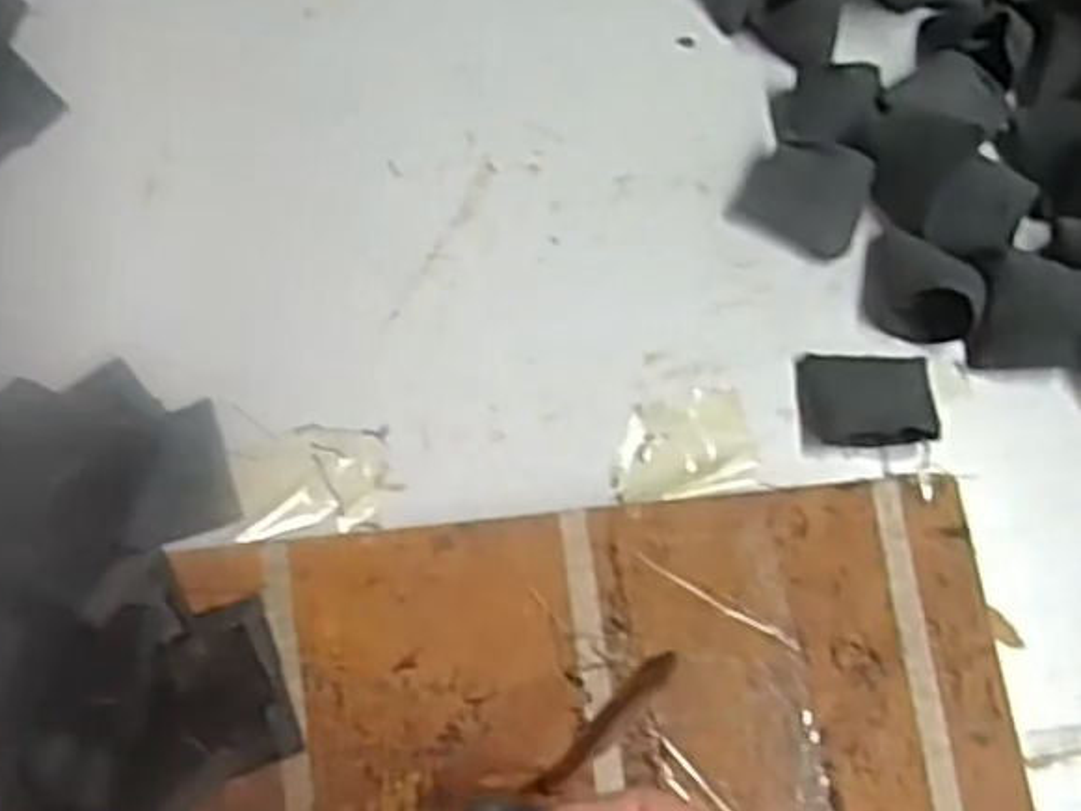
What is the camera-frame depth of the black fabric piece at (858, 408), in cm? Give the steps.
Edges: (796, 402), (935, 402)
True span across the line of sight ≈ 5.0 cm
Span in the image = 935 − 796 = 139 px
Focal length ≈ 1150 px
Depth = focal length × true span ÷ span in the image = 1150 × 5.0 ÷ 139 = 41.4 cm
